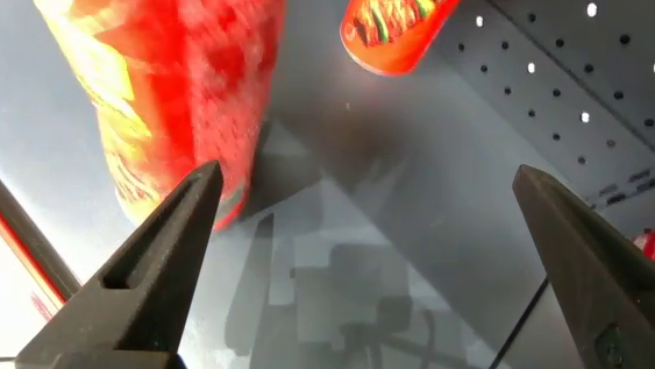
What depth would a depth sensor at the camera report for the point at (303, 165), in cm? No need to be exact. Return JSON.
Answer: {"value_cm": 26}
which is nearer, the point at (500, 83) or the point at (650, 70)
Return JSON.
Answer: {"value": "point at (650, 70)"}
In this picture, how far from the camera is the point at (247, 101), in cm? No need to be exact. Return JSON.
Answer: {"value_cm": 13}
what is distance of the point at (375, 246) to the camera
I need it in cm. No need to be exact. Return JSON.
Answer: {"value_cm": 25}
Give the depth of the point at (50, 184) relative to the camera. I need it in cm. No need to be exact. Return JSON.
Answer: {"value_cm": 21}
